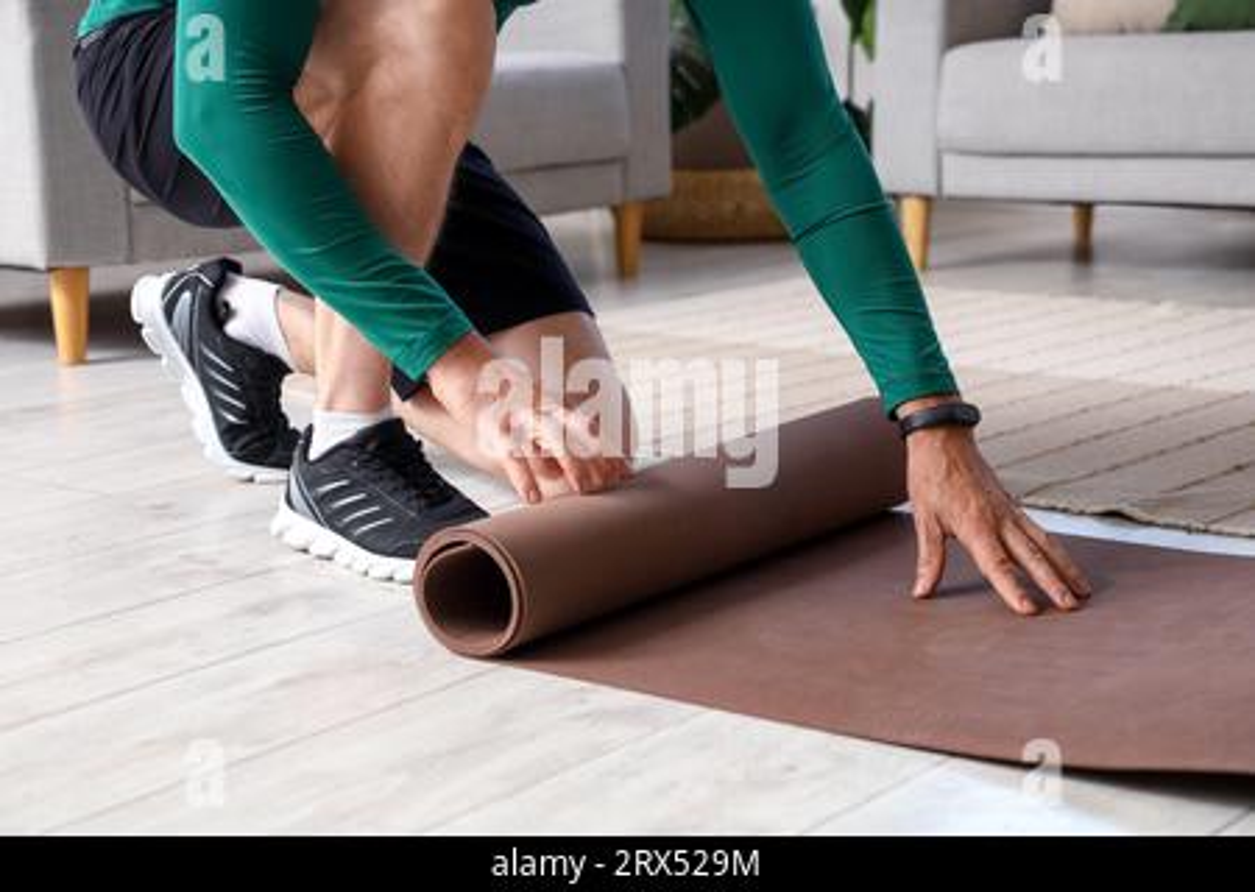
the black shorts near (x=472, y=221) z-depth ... 3.32m
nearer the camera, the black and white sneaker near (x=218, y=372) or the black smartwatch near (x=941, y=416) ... the black smartwatch
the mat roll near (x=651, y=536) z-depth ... 2.75m
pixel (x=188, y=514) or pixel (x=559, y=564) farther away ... pixel (x=188, y=514)
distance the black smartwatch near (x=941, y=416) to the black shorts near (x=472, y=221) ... 0.76m
